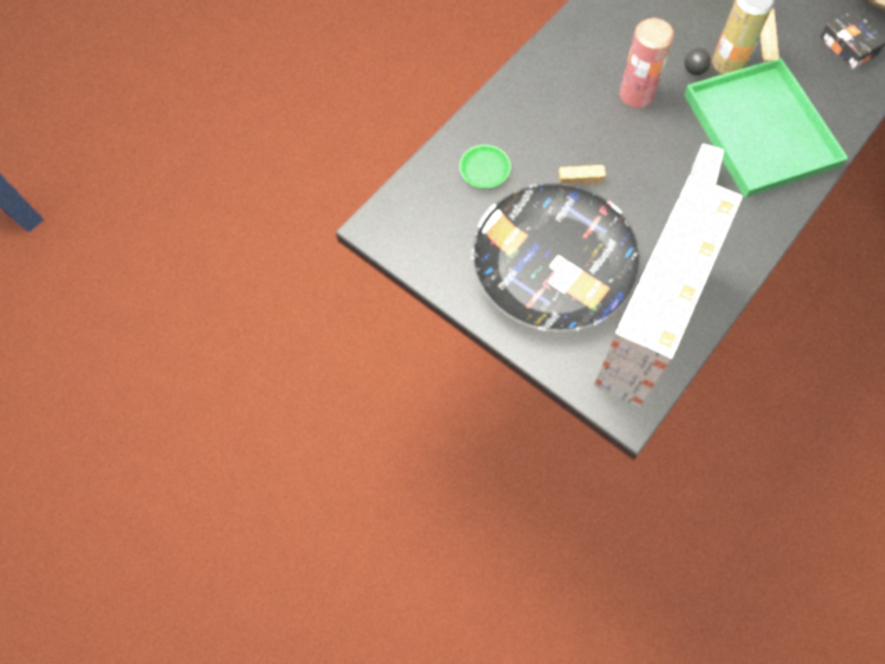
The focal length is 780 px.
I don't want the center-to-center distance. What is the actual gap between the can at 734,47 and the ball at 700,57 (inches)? 0.4 in
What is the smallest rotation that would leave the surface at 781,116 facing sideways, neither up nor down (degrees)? 90 deg
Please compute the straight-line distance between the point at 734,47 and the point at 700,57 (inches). 2.0 in
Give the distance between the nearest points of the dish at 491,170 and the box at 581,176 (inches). 2.9 in
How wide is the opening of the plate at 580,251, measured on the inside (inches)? 8.9 in
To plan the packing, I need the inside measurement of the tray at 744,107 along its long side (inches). 7.6 in
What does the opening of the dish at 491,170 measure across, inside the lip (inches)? 2.7 in
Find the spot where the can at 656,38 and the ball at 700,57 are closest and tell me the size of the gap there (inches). 2.4 in
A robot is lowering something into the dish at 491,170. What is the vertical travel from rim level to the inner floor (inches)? 0.4 in
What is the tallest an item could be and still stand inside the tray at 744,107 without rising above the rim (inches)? 0.7 in
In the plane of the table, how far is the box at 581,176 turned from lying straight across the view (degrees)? 3 deg
